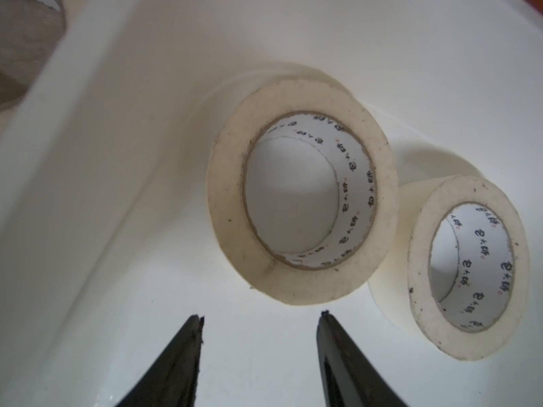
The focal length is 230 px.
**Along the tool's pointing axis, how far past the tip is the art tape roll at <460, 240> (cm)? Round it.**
9 centimetres

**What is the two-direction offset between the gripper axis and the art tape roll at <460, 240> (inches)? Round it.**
6 inches right / 1 inch down

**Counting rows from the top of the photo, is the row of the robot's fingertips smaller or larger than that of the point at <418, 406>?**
smaller

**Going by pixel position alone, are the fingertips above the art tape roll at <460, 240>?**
no

